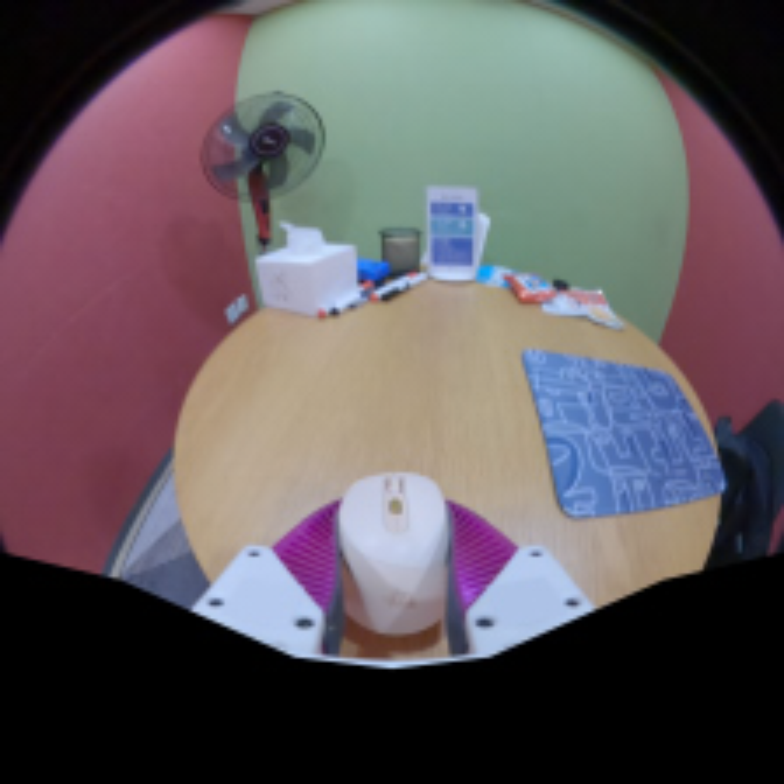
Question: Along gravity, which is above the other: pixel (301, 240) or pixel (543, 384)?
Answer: Pixel (301, 240)

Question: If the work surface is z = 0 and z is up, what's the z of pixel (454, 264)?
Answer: 35 mm

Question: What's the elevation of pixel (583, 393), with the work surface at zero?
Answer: 0 mm

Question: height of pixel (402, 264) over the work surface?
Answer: 28 mm

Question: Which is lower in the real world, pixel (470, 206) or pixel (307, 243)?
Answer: Pixel (307, 243)

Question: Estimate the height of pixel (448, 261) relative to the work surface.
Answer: 41 mm

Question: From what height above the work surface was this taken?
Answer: 212 mm

